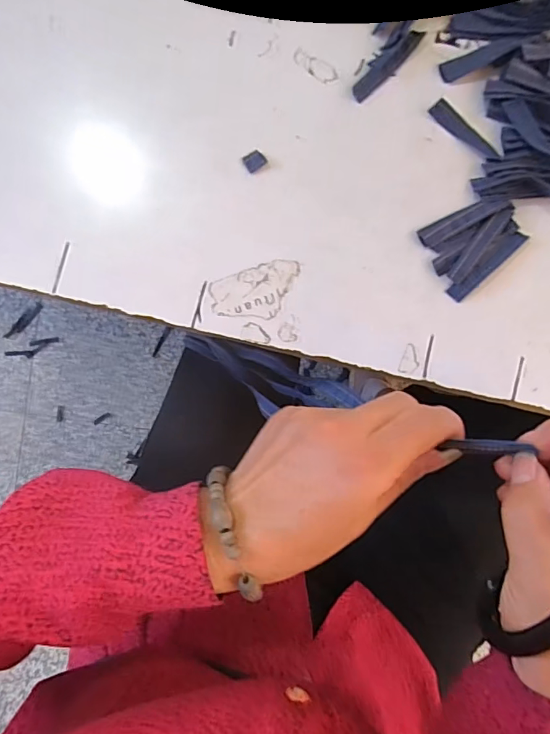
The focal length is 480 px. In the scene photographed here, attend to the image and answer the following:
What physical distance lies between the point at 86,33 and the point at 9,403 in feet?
3.167

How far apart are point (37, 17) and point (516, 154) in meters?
0.315

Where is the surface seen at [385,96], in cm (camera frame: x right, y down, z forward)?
(6.9, -16.9, 30.0)

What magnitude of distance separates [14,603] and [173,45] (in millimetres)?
327

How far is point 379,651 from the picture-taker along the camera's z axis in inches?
17.54

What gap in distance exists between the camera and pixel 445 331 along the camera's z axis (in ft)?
0.969

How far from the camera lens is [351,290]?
0.299m

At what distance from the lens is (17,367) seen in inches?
42.79

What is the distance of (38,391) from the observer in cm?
108.7

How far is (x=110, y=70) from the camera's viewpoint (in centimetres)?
30.4

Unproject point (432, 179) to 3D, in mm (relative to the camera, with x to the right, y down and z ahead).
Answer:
(98, -117, 298)

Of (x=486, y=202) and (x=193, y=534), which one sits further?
(x=486, y=202)

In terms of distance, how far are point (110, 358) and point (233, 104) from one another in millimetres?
858

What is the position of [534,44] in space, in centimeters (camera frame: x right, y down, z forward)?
(15.8, -19.6, 29.1)

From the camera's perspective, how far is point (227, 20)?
1.001ft

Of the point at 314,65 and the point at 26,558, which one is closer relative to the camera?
the point at 26,558

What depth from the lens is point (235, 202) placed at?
30.2cm

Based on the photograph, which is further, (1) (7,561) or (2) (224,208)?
(2) (224,208)

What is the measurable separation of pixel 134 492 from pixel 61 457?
0.907 metres

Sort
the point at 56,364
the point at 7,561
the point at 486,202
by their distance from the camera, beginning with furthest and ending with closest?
the point at 56,364 → the point at 486,202 → the point at 7,561

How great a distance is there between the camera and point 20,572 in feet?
0.723

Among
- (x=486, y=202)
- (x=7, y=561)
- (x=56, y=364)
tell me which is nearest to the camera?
(x=7, y=561)

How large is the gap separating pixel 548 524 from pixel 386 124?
0.244m
